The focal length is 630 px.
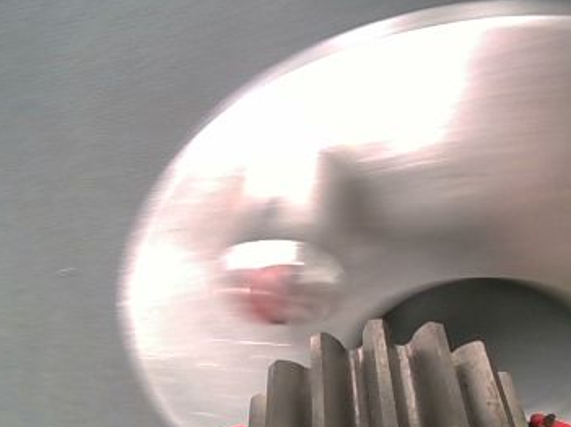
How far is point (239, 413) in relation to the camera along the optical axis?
15.0 centimetres

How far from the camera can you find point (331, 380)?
82 millimetres

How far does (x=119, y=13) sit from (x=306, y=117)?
3.3 centimetres

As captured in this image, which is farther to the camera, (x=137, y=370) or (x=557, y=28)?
(x=137, y=370)

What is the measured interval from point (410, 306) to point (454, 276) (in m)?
0.01

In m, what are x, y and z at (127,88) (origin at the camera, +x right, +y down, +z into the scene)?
(-0.026, -0.021, 0.111)

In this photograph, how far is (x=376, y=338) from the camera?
0.281ft

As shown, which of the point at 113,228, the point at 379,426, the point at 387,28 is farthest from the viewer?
the point at 113,228

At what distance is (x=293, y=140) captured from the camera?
0.11 meters

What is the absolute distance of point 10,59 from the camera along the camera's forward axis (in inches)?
4.38

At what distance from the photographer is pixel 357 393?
0.265ft

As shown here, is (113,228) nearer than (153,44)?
No

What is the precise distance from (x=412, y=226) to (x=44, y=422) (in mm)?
113

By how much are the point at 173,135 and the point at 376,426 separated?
0.208 ft

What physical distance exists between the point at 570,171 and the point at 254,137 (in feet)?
0.17

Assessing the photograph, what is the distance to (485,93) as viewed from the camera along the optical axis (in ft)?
0.32

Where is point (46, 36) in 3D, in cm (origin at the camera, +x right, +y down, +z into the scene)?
(-3.9, -2.8, 10.8)

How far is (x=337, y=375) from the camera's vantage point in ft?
0.27

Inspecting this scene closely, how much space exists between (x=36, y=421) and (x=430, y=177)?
0.12m

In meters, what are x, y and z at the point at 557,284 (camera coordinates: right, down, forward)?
(0.051, 0.013, 0.112)

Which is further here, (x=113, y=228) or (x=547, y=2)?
(x=113, y=228)

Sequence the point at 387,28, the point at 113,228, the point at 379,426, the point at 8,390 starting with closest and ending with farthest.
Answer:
1. the point at 379,426
2. the point at 387,28
3. the point at 113,228
4. the point at 8,390

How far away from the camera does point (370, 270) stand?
115mm
